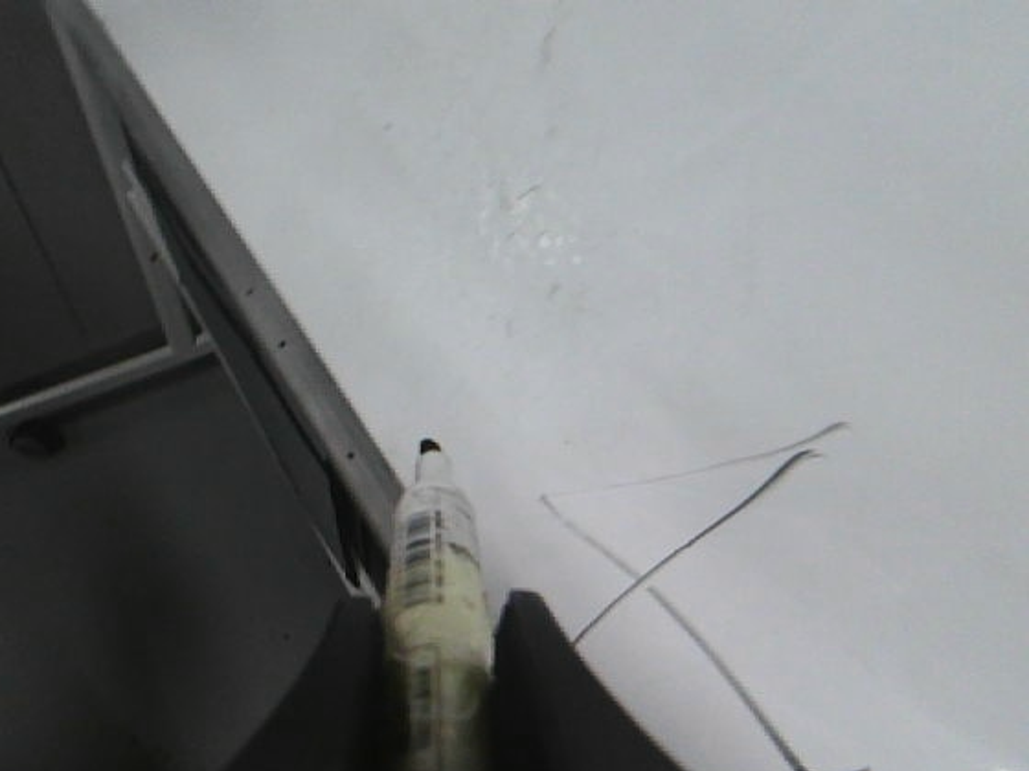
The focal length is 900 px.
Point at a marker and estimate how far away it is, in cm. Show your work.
Location: (438, 637)
Edges: (388, 662), (489, 658)
Size in pixels = √((489 − 388)² + (662 − 658)²) = 101 px
Real size ≈ 1.2 cm
Depth = focal length × real size ÷ size in pixels = 900 × 1.2 ÷ 101 = 10.7 cm
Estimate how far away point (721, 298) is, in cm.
27.1
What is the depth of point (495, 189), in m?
0.326
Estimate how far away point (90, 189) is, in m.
1.123
